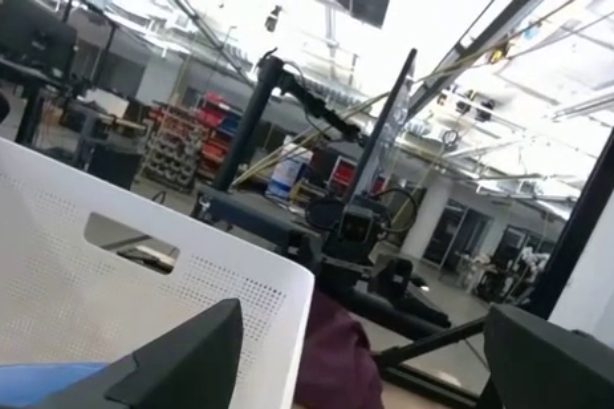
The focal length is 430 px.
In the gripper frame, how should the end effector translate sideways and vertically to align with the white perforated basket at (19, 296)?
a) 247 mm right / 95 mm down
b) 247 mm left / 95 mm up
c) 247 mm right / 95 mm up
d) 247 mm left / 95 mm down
d) 247 mm left / 95 mm down

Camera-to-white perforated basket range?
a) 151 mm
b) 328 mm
b) 328 mm

